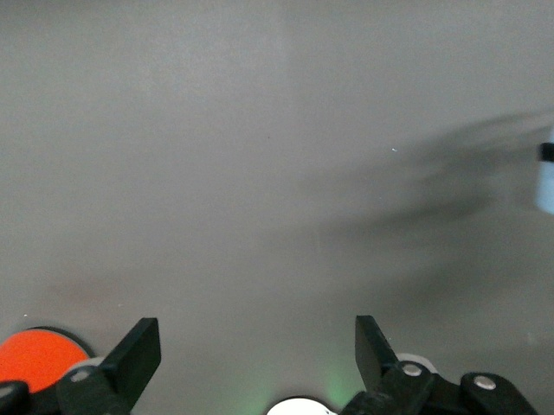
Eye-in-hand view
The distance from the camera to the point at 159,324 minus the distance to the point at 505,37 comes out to 16.6 centimeters.
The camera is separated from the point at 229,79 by 48.7 centimeters.
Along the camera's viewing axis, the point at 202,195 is 54.3 centimeters out.
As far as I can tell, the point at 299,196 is 53.8 centimeters from the camera.
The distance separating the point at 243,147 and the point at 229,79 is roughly 10.0 centimeters.
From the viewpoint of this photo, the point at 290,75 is 48.2 centimeters away.
